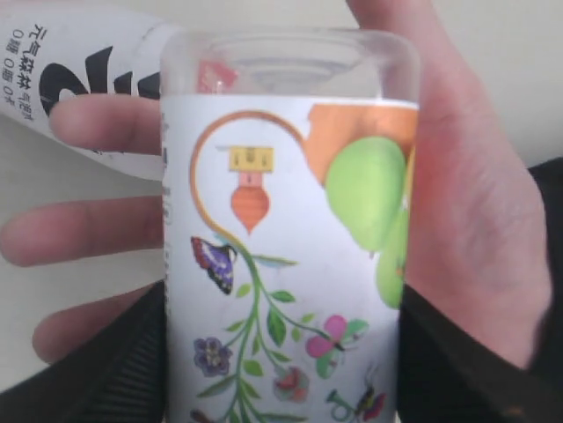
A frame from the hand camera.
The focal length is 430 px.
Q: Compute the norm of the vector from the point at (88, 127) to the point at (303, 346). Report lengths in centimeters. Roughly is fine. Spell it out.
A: seven centimetres
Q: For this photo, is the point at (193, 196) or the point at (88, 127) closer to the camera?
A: the point at (193, 196)
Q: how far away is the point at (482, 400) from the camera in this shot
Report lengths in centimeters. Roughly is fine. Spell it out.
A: seven centimetres
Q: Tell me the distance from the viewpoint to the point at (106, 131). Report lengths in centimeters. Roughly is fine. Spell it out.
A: eleven centimetres
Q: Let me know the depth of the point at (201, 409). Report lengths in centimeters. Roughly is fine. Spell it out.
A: nine centimetres
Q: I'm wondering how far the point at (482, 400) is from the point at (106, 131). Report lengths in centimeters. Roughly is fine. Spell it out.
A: ten centimetres
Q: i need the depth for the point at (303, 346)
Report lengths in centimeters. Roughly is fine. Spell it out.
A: eight centimetres
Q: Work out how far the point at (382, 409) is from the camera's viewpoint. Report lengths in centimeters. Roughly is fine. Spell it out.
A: nine centimetres
